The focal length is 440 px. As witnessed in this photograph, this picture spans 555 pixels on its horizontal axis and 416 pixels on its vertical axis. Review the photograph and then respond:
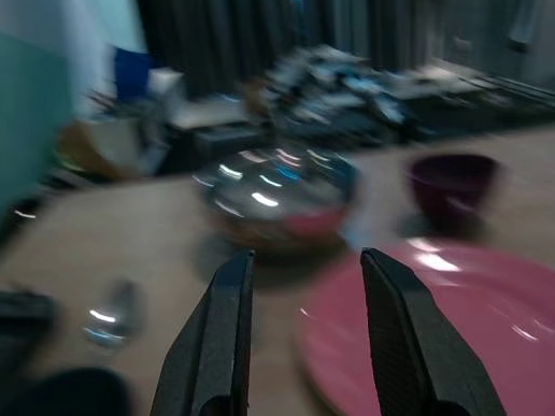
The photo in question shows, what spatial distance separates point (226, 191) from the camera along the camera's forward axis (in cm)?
46.1

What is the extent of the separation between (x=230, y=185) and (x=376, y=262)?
0.386m

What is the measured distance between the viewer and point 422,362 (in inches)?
2.80

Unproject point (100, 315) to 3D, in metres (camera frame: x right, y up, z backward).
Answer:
(-0.161, -0.098, -0.386)

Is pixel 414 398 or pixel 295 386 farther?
pixel 295 386

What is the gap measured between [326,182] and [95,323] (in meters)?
0.269

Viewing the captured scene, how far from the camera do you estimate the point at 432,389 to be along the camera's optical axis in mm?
67

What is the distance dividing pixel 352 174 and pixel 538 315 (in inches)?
8.54

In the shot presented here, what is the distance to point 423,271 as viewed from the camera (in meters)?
0.384

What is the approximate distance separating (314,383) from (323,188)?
223 mm

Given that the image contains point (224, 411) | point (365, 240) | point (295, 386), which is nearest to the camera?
point (224, 411)

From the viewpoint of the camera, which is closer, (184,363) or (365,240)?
(184,363)

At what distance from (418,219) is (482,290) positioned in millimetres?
147

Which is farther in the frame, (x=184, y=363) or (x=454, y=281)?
(x=454, y=281)

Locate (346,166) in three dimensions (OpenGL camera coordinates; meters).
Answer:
(0.077, 0.047, -0.486)

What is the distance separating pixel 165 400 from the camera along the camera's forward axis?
6.5cm

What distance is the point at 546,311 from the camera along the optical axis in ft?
1.063

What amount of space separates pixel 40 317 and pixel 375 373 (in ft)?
1.200

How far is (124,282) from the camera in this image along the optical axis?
1.441 feet

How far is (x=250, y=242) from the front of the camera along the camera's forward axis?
413 mm

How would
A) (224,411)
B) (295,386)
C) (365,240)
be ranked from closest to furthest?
(224,411) < (295,386) < (365,240)

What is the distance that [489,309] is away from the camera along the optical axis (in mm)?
334

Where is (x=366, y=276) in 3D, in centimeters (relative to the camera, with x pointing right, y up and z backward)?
(2.1, -1.6, -10.3)
